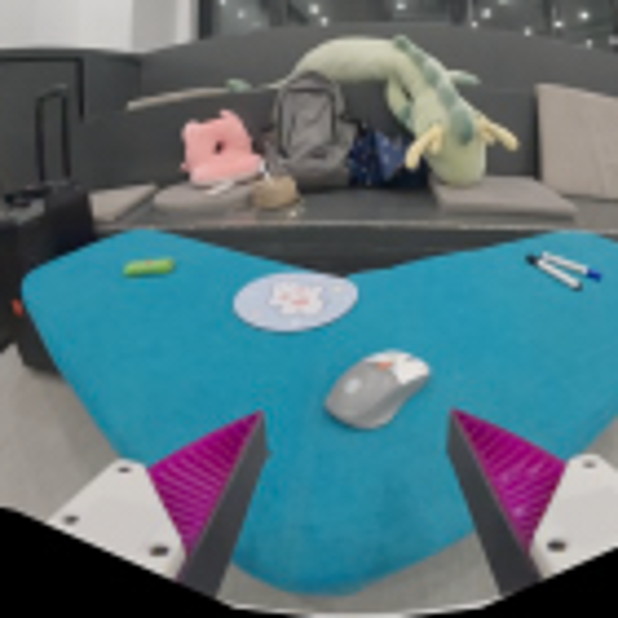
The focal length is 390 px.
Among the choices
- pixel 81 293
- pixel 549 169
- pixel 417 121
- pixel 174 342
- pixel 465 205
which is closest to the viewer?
pixel 174 342

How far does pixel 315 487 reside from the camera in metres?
0.315

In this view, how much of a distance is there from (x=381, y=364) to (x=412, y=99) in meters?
1.201

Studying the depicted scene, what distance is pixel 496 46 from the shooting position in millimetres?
1499

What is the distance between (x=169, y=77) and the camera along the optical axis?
185.6 cm

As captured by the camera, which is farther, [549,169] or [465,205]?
[549,169]

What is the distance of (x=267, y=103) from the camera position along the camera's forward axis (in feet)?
4.588

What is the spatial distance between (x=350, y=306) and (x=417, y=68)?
1.049m

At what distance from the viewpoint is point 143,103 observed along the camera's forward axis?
58.50 inches

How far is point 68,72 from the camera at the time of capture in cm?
126.8

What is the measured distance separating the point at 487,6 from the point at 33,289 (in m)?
3.291

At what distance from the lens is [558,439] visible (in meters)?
0.316

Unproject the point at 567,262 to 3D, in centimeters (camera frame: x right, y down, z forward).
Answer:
(51.2, -8.4, 64.4)

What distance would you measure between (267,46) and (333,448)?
81.08 inches

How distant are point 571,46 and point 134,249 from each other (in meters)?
2.307

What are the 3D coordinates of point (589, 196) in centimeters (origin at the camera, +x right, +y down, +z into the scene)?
(112.1, -43.7, 120.9)

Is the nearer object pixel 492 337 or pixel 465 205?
pixel 492 337

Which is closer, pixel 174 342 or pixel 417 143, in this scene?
pixel 174 342

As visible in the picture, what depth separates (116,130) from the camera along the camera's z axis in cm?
151.3

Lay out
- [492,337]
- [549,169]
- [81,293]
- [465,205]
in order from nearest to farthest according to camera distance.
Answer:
[492,337] → [81,293] → [465,205] → [549,169]

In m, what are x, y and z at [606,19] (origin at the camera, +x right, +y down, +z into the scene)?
(2.460, -2.428, 1.766)

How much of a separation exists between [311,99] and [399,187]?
1.536 ft

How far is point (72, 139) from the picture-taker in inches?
60.27
